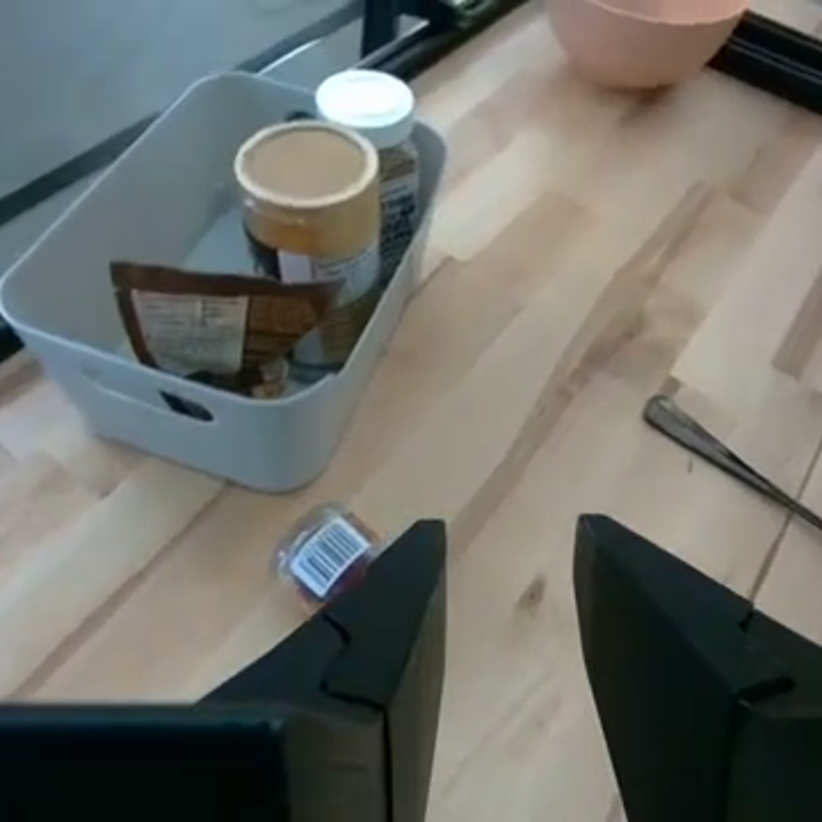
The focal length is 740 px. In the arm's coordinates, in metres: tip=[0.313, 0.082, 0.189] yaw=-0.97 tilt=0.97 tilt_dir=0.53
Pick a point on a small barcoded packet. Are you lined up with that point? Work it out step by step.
Small barcoded packet: pixel (325, 551)
Going straight down, the gripper lands at: (417, 787)
Offset right in the picture ≈ -0.040 m
Offset up in the picture ≈ 0.076 m
Picture right, in the arm's axes = (cos(yaw), sin(yaw)) = (cos(-0.97), sin(-0.97)) = (0.565, -0.825)
Picture up, in the arm's axes = (-sin(yaw), cos(yaw)) = (0.825, 0.565)
Move = offset right · picture right + offset up · picture up = -0.040 · (0.565, -0.825) + 0.076 · (0.825, 0.565) = (0.040, 0.076) m
Goal = tip + move = (0.313, 0.082) + (0.040, 0.076) = (0.353, 0.158) m
Distance to move = √(0.040² + 0.076²) = 0.086 m
Lined up (within 0.02 m)? 0.086 ≥ 0.02, so no
